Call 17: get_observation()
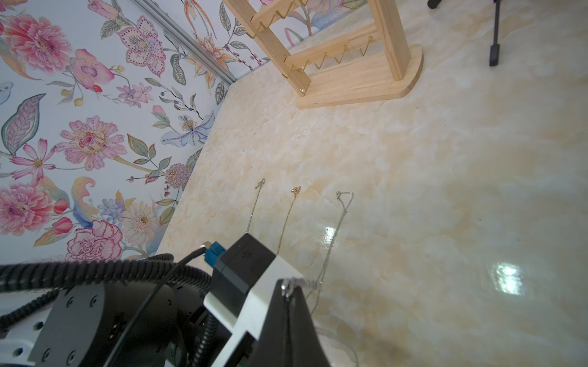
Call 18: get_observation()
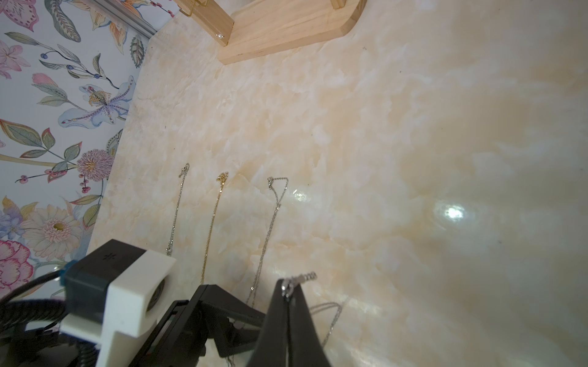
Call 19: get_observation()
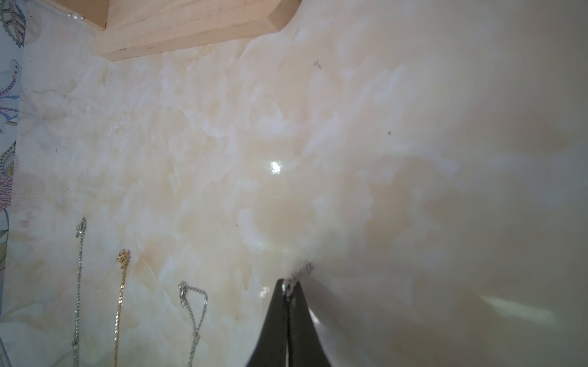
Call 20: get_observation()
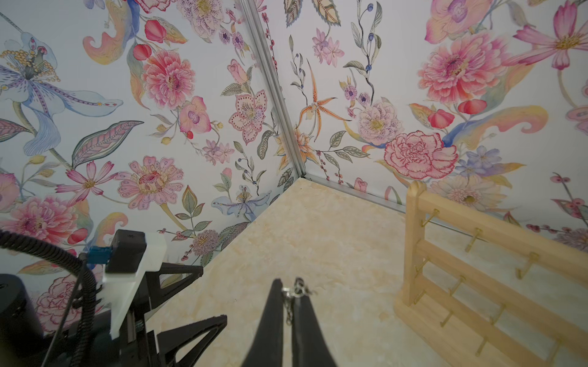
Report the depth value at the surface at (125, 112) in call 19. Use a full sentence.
The z-distance from the camera to the surface at (125, 112) in call 19 is 20.4 centimeters.
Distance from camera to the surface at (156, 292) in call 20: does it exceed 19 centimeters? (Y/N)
Y
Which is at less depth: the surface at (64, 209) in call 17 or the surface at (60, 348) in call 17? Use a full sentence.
Between the surface at (64, 209) in call 17 and the surface at (60, 348) in call 17, the one more in the foreground is the surface at (60, 348) in call 17.
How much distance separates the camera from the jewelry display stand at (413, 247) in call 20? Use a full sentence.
Along the camera's viewing axis, the jewelry display stand at (413, 247) in call 20 is 30.5 centimeters out.
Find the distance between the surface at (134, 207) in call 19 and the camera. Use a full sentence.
Looking through the camera, the surface at (134, 207) in call 19 is about 18.6 centimeters away.
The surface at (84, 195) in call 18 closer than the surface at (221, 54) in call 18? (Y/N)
N
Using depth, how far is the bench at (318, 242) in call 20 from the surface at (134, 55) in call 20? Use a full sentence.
The real-world distance between the bench at (318, 242) in call 20 and the surface at (134, 55) in call 20 is approximately 63.0 centimeters.
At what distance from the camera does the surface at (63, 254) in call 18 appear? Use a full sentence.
The camera is separated from the surface at (63, 254) in call 18 by 58.3 centimeters.
